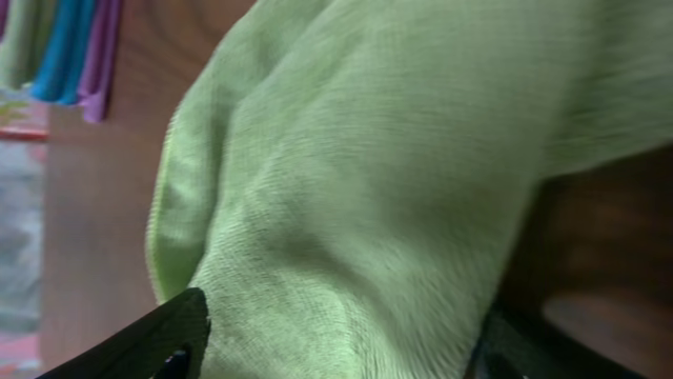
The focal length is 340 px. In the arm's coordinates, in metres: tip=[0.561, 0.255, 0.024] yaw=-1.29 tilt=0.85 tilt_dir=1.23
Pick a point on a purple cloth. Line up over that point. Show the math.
Purple cloth: pixel (97, 75)
Where the gripper would land: (345, 308)
Error right in the image ≈ -0.336 m
Error up in the image ≈ 0.153 m
Image right, in the arm's axes = (cos(yaw), sin(yaw)) = (cos(-1.29), sin(-1.29)) = (0.277, -0.961)
Image up, in the arm's axes = (-sin(yaw), cos(yaw)) = (0.961, 0.277)
Move = error right · image right + error up · image up = -0.336 · (0.277, -0.961) + 0.153 · (0.961, 0.277) = (0.054, 0.365) m
New position = tip + move = (0.561, 0.255) + (0.054, 0.365) = (0.615, 0.620) m
Distance to move = √(0.054² + 0.365²) = 0.369 m
Lined up to begin with (within 0.02 m)? 0.369 ≥ 0.02, so no
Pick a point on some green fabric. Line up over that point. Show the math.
Green fabric: pixel (380, 120)
Where the gripper would land: (345, 308)
Error right in the image ≈ 0.018 m
Error up in the image ≈ 0.051 m
Image right, in the arm's axes = (cos(yaw), sin(yaw)) = (cos(-1.29), sin(-1.29)) = (0.277, -0.961)
Image up, in the arm's axes = (-sin(yaw), cos(yaw)) = (0.961, 0.277)
Move = error right · image right + error up · image up = 0.018 · (0.277, -0.961) + 0.051 · (0.961, 0.277) = (0.054, -0.003) m
New position = tip + move = (0.561, 0.255) + (0.054, -0.003) = (0.615, 0.252) m
Distance to move = √(0.054² + (-0.003)²) = 0.054 m
Lined up to begin with (within 0.02 m)? 0.054 ≥ 0.02, so no
